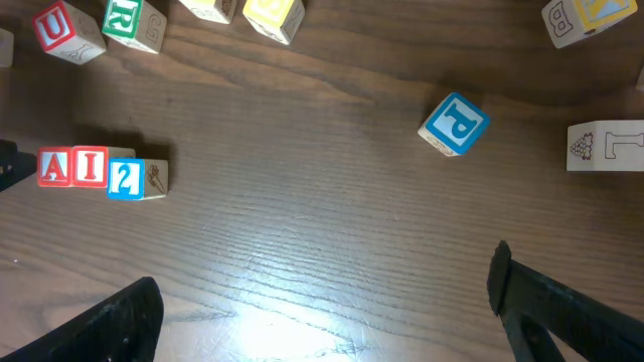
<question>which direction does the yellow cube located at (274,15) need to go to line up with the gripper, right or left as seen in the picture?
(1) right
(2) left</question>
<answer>(1) right</answer>
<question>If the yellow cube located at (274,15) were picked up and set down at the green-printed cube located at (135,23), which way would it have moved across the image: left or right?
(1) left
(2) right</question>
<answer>(1) left</answer>
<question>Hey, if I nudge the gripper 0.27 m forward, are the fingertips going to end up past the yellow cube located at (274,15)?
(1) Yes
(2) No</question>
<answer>(1) Yes</answer>
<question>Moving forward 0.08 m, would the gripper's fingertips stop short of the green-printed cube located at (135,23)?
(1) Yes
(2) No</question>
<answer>(1) Yes</answer>
